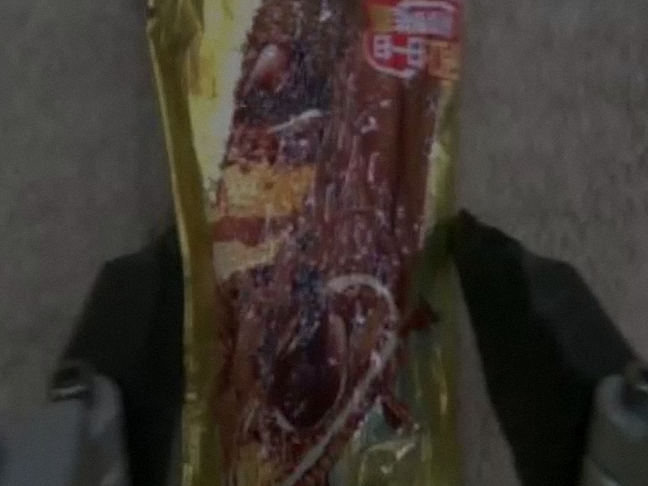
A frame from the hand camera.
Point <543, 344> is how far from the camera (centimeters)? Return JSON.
{"answer_cm": 9.8}
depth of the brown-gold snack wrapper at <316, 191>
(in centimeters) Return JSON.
{"answer_cm": 12.1}
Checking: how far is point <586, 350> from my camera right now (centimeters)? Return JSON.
{"answer_cm": 9.3}
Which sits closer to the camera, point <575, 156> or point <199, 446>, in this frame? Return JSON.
{"answer": "point <199, 446>"}
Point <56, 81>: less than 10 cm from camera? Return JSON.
{"answer": false}
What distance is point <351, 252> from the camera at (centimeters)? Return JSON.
{"answer_cm": 12.0}
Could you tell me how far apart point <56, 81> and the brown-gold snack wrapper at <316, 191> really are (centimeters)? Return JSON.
{"answer_cm": 5.9}
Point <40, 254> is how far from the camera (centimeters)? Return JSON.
{"answer_cm": 11.8}
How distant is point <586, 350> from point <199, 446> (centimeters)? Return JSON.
{"answer_cm": 7.1}
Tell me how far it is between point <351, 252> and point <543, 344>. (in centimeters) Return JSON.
{"answer_cm": 3.9}
